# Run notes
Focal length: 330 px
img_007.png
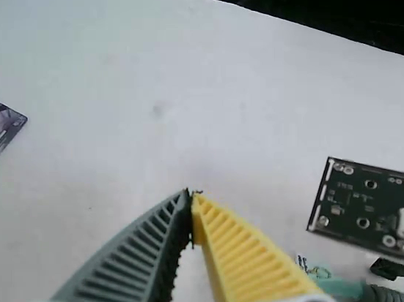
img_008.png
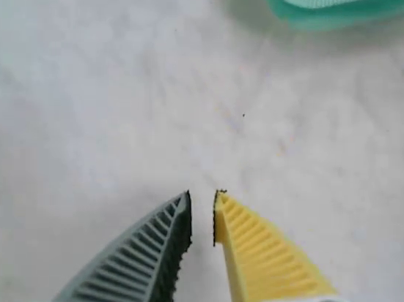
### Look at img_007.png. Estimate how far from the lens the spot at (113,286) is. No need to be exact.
Around 3 in

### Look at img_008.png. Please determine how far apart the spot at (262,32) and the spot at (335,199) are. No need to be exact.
Around 4 in

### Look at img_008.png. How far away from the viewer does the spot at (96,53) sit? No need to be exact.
Around 7 in

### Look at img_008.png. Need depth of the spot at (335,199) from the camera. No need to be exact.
Around 6 in

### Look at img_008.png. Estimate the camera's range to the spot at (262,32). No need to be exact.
Around 7 in

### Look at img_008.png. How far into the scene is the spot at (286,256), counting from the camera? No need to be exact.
Around 4 in

